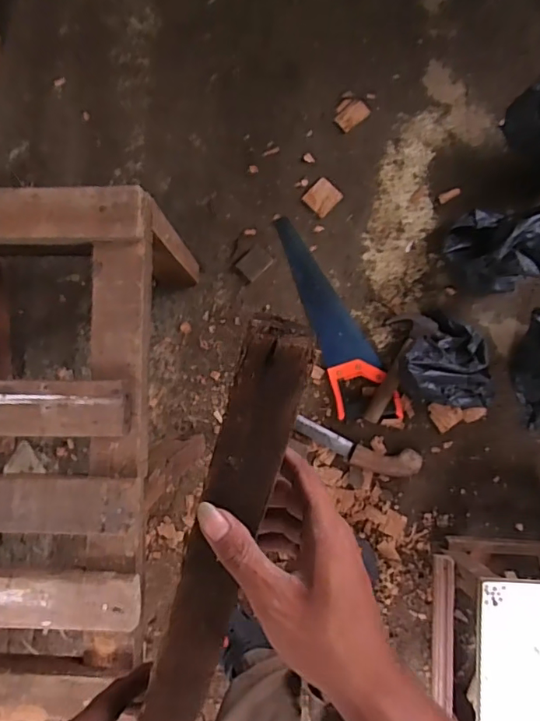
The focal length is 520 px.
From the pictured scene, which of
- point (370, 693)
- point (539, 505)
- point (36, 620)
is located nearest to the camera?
point (370, 693)

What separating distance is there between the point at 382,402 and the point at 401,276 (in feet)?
0.816

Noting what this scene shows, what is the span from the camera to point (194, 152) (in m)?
1.003

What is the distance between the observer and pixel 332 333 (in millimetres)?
968

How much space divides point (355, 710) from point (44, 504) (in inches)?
16.76

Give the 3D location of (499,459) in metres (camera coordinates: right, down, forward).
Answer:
(0.433, 0.187, 0.973)

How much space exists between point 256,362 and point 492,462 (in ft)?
2.753

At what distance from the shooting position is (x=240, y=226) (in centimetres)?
99.4

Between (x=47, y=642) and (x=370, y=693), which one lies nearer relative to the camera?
(x=370, y=693)

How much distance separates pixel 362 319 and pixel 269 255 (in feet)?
0.706

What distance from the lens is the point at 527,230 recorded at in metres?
0.862

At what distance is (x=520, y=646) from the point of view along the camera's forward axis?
0.766m

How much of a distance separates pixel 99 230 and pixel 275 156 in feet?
1.720

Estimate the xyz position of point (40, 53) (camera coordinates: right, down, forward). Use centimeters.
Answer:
(-45.5, -60.7, 102.1)

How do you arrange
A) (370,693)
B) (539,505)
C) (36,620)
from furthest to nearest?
(539,505) > (36,620) > (370,693)

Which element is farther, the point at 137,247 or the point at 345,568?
the point at 137,247

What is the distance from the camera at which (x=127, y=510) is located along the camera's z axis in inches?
22.25

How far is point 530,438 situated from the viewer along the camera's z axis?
3.138 ft

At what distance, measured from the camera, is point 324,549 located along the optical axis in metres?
0.290

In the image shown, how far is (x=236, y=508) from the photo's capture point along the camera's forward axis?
11.72 inches

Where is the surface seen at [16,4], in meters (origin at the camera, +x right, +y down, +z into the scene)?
(-0.502, -0.705, 1.023)

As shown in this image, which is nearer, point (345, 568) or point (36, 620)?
point (345, 568)

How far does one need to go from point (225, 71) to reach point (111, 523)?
852 mm
